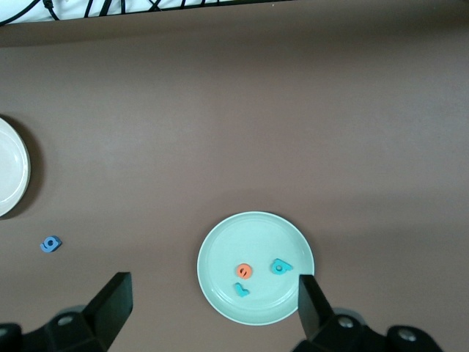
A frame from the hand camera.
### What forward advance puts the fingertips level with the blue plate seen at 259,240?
32.3 cm

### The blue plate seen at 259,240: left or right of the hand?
Right

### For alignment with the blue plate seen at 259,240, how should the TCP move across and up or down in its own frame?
Right by 5.5 cm; down by 8.8 cm

